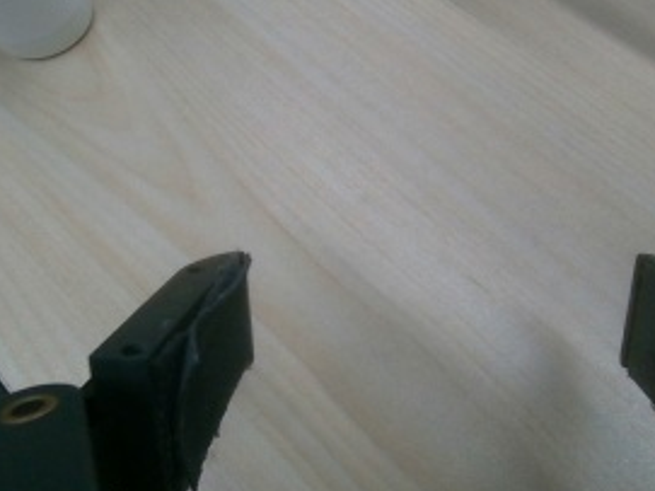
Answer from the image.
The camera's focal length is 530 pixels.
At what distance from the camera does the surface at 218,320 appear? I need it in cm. 8.1 cm
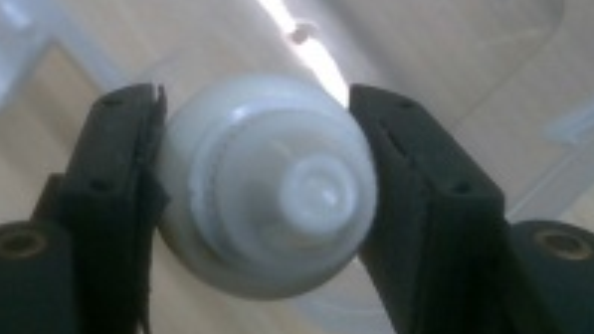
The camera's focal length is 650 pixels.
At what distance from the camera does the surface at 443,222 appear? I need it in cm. 8.0 cm
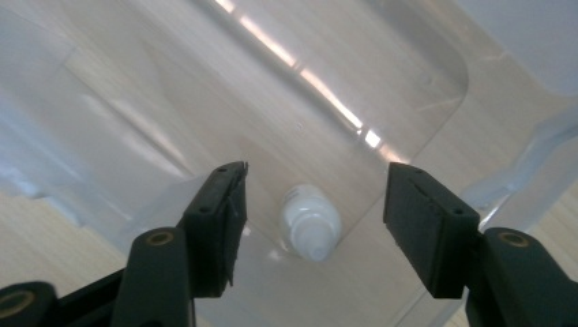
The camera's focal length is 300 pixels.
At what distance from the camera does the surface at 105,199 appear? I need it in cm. 19.5 cm
